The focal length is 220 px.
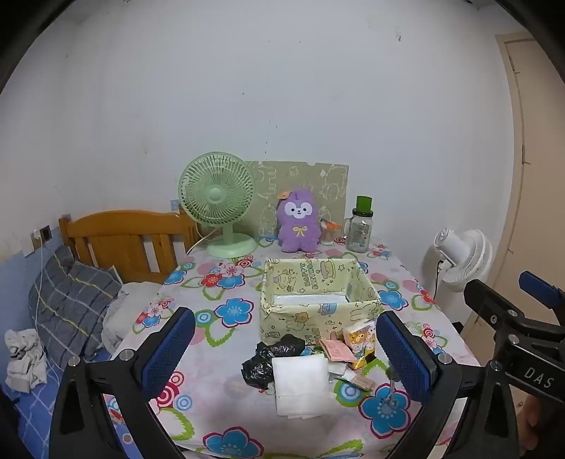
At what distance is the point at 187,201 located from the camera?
55.0cm

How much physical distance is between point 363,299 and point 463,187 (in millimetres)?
874

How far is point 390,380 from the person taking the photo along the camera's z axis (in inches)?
10.61

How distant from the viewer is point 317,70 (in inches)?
22.69

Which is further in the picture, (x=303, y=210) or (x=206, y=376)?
(x=303, y=210)

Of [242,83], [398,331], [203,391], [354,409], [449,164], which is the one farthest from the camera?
[449,164]

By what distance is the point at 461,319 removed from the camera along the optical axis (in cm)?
109.5

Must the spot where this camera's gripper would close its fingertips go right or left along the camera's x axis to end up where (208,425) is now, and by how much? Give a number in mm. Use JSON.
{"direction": "left", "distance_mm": 103}

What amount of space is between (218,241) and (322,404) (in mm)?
601

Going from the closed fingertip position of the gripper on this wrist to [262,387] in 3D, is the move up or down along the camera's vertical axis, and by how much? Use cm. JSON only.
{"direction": "down", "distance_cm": 17.0}

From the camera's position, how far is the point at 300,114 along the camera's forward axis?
0.650 metres

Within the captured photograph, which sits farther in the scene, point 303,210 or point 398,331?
point 303,210

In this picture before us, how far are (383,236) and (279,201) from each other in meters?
0.448

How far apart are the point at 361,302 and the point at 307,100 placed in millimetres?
671

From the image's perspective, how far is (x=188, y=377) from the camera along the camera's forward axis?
27.6 cm

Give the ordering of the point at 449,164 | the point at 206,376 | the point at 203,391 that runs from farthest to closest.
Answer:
the point at 449,164 → the point at 206,376 → the point at 203,391

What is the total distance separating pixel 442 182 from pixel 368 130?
16.44 inches

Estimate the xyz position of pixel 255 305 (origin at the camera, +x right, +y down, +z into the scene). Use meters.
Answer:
(-0.064, 0.128, 0.457)

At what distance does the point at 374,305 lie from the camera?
31.8 cm

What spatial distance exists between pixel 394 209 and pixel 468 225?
0.497 m

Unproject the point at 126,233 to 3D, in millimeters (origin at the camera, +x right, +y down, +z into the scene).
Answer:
(-699, -60, 773)

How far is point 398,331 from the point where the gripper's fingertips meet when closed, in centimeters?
7.0

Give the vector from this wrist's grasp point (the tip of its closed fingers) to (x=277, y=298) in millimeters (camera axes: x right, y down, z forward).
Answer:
(-17, 79, 338)

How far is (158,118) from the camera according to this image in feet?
2.042

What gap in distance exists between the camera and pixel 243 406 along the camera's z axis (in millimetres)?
243

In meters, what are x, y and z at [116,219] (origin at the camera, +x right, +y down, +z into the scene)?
(-0.742, -0.121, 0.745)
